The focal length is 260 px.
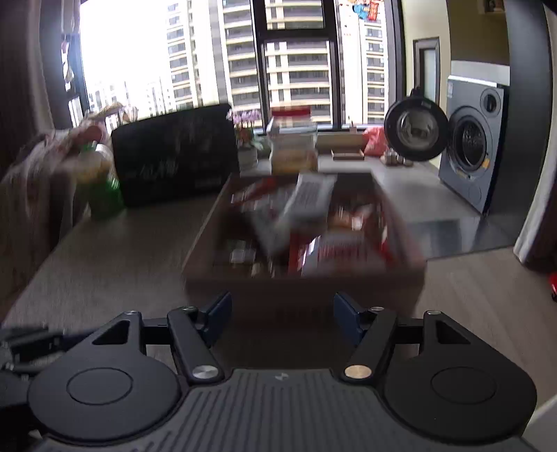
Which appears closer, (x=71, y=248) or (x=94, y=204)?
(x=71, y=248)

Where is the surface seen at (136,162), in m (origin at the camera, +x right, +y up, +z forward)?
(-0.264, 0.134, 0.409)

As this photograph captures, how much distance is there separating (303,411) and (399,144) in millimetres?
2010

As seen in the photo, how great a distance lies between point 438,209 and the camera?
1398mm

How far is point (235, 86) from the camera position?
218.5 cm

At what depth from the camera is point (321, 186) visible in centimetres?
27.9

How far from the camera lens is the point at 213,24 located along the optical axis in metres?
1.80

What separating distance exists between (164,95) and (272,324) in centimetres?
276.3

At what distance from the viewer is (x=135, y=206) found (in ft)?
1.46

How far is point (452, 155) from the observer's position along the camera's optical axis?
1534 mm

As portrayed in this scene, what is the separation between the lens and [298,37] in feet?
6.04

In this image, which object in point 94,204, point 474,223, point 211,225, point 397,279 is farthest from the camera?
point 474,223

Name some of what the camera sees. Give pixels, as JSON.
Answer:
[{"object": "cloth-covered seat", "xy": [31, 195]}]

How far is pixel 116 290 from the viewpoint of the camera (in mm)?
273

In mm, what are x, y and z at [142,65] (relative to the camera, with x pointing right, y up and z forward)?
(-1426, 1756, 1971)

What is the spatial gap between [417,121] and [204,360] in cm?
205.7

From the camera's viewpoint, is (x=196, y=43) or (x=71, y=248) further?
(x=196, y=43)

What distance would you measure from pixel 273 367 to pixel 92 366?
0.543ft
